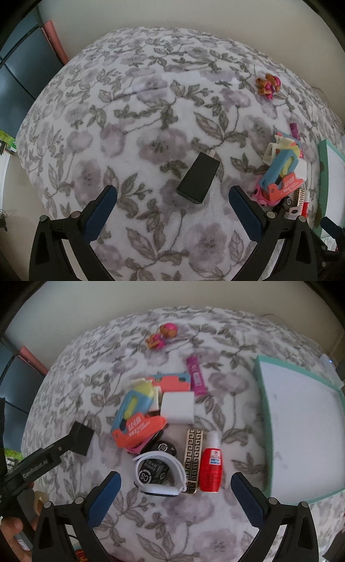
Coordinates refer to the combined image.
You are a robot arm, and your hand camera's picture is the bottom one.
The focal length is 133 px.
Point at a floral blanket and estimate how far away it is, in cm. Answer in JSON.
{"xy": [215, 518], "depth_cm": 14.3}
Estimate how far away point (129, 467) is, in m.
0.185
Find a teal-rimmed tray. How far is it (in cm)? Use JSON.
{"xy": [264, 411], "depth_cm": 15.7}
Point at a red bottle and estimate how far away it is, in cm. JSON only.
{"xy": [211, 471], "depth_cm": 14.6}
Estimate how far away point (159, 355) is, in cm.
23.7
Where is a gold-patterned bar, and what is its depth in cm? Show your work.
Pixel: (193, 460)
Edges: (188, 493), (195, 429)
Size in the image = sqrt((195 - 188)^2 + (493 - 429)^2) = 64 px
Physical size ≈ 8.0 cm
Depth = focal length * physical size / size in the image = 133 * 8.0 / 64 = 16.6 cm
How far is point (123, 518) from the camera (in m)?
0.164
